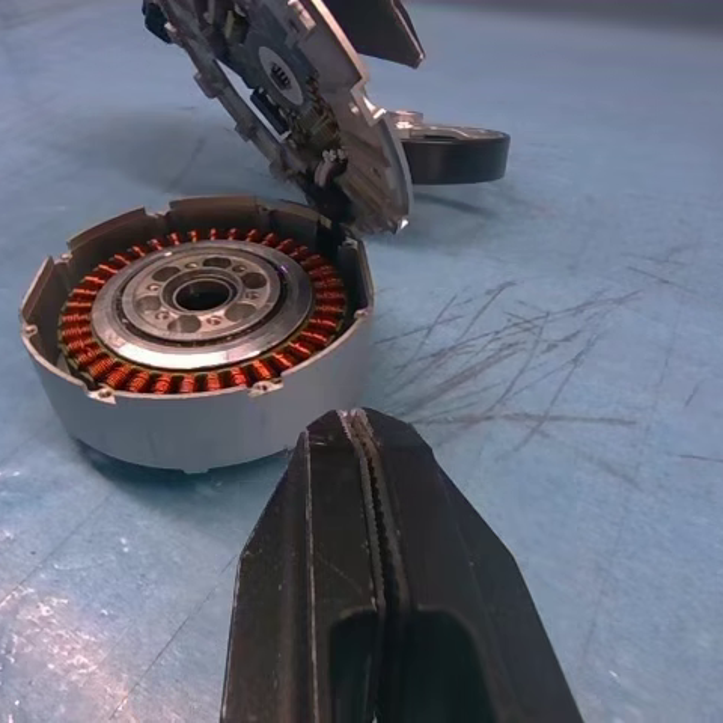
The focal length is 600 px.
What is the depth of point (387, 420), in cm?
9.3
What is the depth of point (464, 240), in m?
0.23
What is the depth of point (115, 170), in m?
0.29
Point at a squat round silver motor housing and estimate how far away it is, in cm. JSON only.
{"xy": [205, 430], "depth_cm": 13.3}
